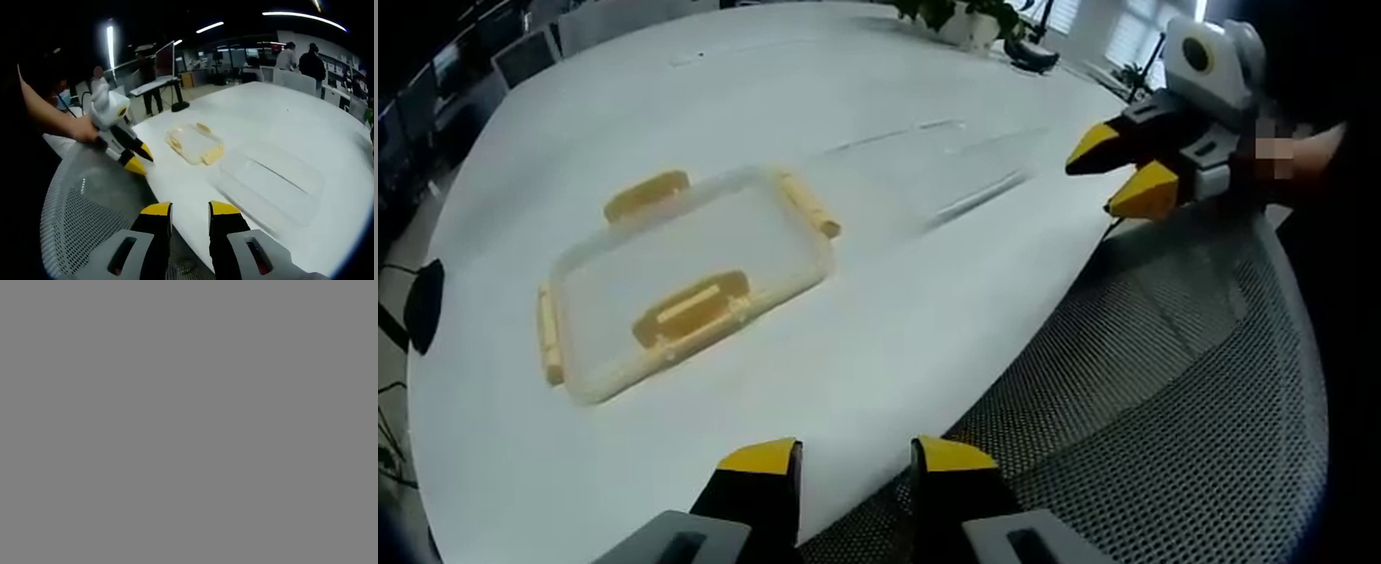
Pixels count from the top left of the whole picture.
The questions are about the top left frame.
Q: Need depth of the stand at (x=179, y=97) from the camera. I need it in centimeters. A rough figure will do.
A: 90
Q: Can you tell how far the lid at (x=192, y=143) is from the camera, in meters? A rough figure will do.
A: 0.35
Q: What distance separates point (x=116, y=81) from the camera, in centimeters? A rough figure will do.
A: 394
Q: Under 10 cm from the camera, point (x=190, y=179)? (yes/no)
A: No.
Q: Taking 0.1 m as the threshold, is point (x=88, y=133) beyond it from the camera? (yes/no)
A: Yes.
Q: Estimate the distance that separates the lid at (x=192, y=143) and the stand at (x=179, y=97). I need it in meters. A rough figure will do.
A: 0.66
